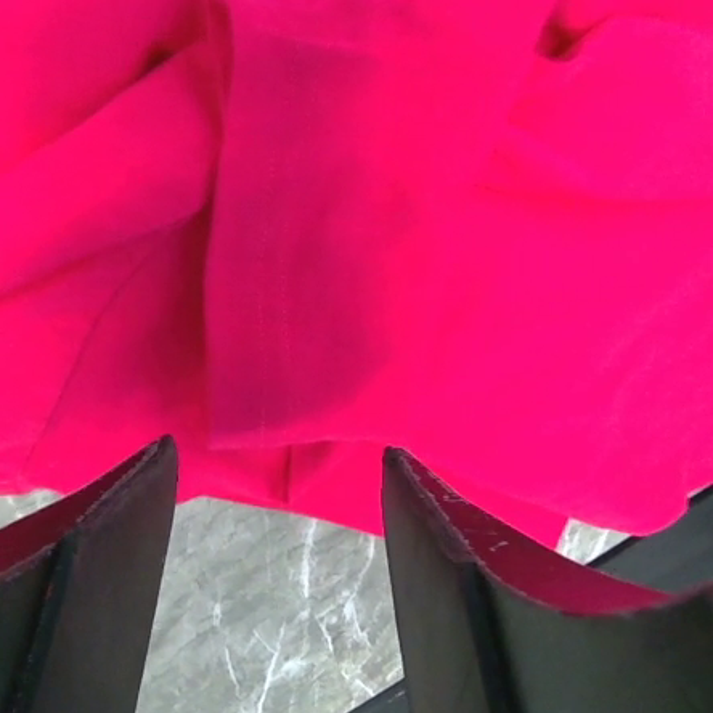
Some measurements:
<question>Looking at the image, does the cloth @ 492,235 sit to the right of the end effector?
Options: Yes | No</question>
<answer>Yes</answer>
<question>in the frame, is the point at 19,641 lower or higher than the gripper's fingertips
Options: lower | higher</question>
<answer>lower</answer>
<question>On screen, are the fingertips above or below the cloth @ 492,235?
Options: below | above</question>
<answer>below</answer>
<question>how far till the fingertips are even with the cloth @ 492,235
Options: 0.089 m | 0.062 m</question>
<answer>0.089 m</answer>
